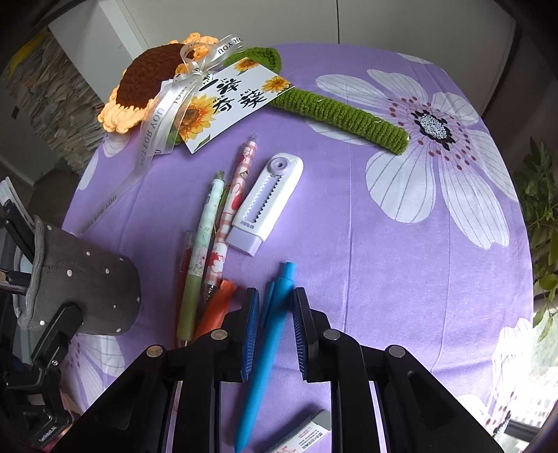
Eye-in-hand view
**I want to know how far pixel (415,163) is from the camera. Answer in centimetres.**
14.8 cm.

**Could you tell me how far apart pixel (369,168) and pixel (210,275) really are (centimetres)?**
14.1 cm.

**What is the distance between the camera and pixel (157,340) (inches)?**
5.2 in.

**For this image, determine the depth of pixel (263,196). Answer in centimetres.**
14.3 cm.

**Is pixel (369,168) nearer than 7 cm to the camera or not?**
No.

